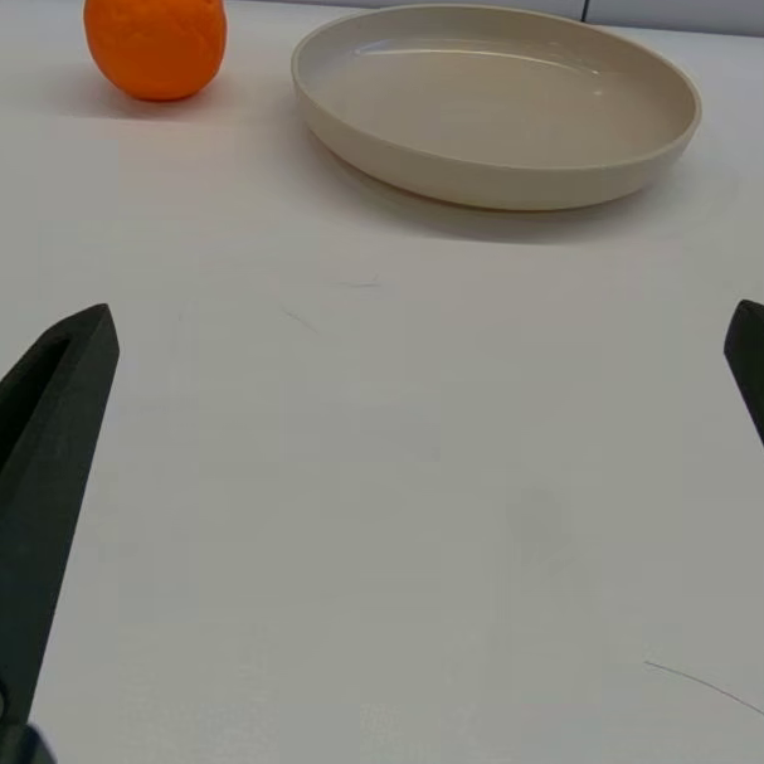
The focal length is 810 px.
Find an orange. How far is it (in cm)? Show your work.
Location: (155, 13)
Endpoints: (84, 22), (225, 22)
Span in the image = 225 - 84 = 141 px
Actual span ~ 7.1 cm
Distance = focal length * actual span / span in the image = 810 * 7.1 / 141 = 40.8 cm
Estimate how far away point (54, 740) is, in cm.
19.2
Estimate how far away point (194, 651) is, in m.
0.211
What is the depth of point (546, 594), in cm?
22.9
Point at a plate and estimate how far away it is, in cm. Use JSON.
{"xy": [496, 107], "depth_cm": 45.3}
